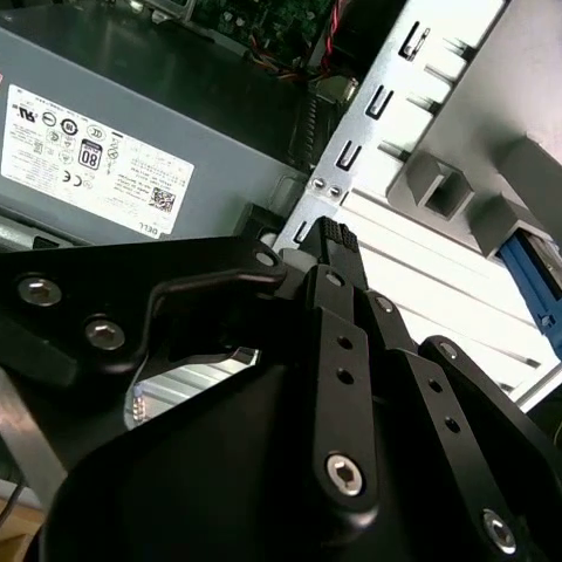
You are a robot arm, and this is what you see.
Along its longest axis, the white label measures 77 mm.
The scene depth at the white label is 196 mm.
